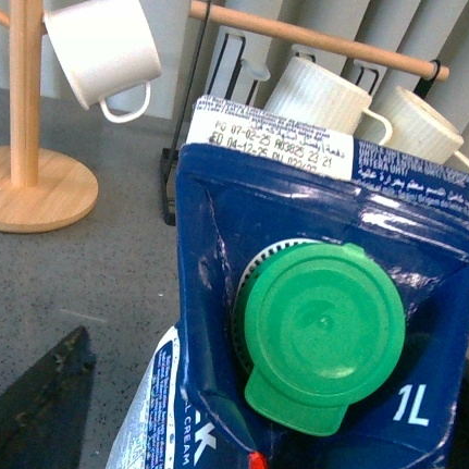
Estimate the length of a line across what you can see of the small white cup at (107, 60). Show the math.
Actual size ≈ 6.9 cm
Edges: (64, 74), (155, 45)
Size in the image = √((155 - 64)² + (74 - 45)²) = 96 px
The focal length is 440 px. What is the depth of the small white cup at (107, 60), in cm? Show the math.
Distance = focal length × actual size / size in the image = 440 × 6.9 / 96 = 31.6 cm
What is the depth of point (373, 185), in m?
0.090
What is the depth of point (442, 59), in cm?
60.9
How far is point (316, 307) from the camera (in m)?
0.075
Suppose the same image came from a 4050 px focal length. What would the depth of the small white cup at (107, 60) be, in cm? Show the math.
Distance = focal length × actual size / size in the image = 4050 × 6.9 / 96 = 291.1 cm
